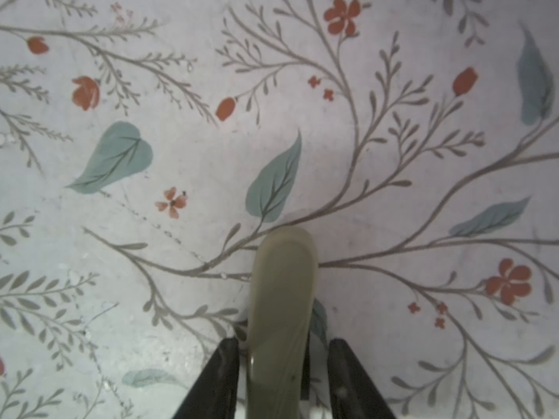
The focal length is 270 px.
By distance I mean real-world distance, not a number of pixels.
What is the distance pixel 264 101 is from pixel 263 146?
1.5cm

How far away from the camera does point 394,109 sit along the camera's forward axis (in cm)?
9.4

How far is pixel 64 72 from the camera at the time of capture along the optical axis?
0.326 ft

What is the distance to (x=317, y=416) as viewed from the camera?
102 mm

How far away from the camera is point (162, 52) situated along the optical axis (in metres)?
0.097

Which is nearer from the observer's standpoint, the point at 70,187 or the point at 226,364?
the point at 226,364

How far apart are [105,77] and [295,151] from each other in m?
0.076

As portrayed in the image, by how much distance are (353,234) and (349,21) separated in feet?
0.234

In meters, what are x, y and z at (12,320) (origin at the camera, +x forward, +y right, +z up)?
(0.106, -0.105, -0.041)

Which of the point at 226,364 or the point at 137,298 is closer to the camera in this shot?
the point at 226,364

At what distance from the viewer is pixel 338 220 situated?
97 millimetres

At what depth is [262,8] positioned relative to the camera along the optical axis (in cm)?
9.4

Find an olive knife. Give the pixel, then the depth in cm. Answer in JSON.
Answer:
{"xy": [283, 283], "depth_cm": 9.0}

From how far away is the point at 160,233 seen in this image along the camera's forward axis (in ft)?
0.332

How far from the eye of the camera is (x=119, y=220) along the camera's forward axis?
102 millimetres

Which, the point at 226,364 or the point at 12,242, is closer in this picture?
the point at 226,364

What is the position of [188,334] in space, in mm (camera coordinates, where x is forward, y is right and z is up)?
(103, -35, -45)

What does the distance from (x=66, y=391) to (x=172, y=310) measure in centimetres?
5.3
